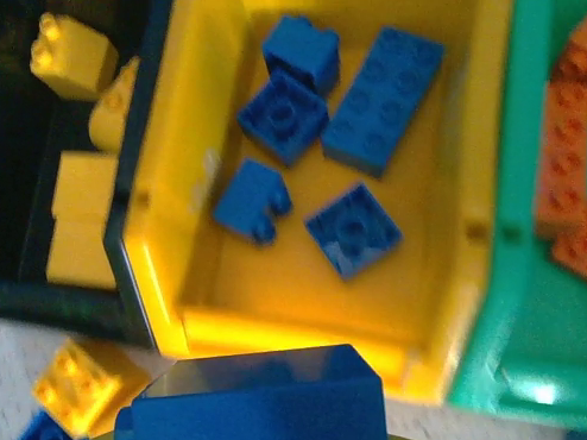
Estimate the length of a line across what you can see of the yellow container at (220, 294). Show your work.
Physical size ≈ 12.1 cm
Edge pixels: (137, 169), (493, 200)
Size in the image = √((493 - 137)² + (200 - 169)²) = 357 px
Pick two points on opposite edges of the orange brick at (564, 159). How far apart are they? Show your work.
Physical size ≈ 6.4 cm
Edge pixels: (556, 234), (573, 82)
Size in the image = √((573 - 556)² + (234 - 82)²) = 153 px
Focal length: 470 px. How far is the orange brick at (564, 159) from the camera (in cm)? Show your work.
Distance = focal length × physical size / size in the image = 470 × 6.4 / 153 = 19.7 cm
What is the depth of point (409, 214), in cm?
22.1
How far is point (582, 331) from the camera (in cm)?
19.6
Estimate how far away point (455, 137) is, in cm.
16.5
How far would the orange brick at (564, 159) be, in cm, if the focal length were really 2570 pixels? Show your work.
Distance = focal length × physical size / size in the image = 2570 × 6.4 / 153 = 107.5 cm
